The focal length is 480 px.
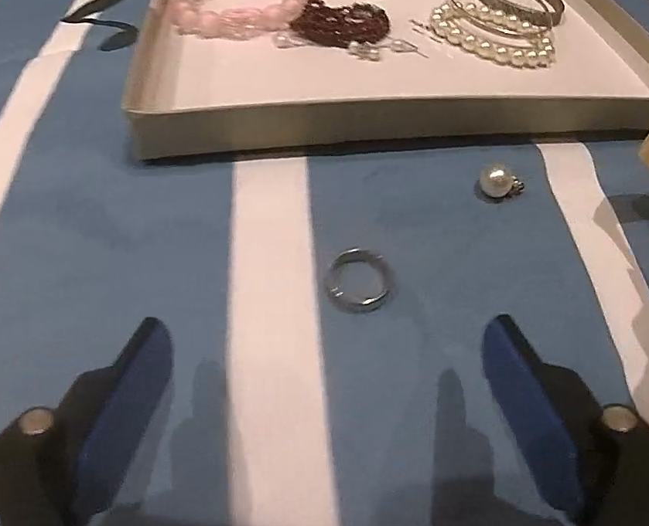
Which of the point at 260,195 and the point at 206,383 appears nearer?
the point at 206,383

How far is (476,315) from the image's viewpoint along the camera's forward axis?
0.152 m

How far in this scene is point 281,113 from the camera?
167 mm

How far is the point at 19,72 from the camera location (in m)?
0.219

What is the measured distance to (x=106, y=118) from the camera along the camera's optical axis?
0.646 ft

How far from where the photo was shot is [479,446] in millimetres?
128

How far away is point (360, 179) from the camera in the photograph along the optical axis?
0.594ft

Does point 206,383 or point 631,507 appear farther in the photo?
point 206,383

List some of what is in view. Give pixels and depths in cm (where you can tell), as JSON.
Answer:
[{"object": "pearl earring", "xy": [496, 182], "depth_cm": 17.4}, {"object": "black ribbon", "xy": [104, 20], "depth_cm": 24.9}, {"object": "shallow grey tray", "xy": [378, 128], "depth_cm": 18.1}, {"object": "silver ring", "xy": [359, 290]}, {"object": "dark red bead bracelet", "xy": [347, 22]}, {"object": "pink bead bracelet", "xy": [239, 8]}]

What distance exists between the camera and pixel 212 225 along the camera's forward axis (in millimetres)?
167

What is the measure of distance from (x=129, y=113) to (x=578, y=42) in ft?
0.913

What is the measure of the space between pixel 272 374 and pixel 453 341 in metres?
0.058

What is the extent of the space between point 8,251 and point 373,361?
0.463ft

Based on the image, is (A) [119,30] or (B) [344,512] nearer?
(B) [344,512]

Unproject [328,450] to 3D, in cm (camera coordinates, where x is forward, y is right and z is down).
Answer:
(12.7, 0.1, 5.3)

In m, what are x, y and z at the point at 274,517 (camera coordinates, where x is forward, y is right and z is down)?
(0.116, -0.014, 0.070)

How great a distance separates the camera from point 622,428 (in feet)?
0.229

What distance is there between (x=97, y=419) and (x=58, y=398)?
0.070m
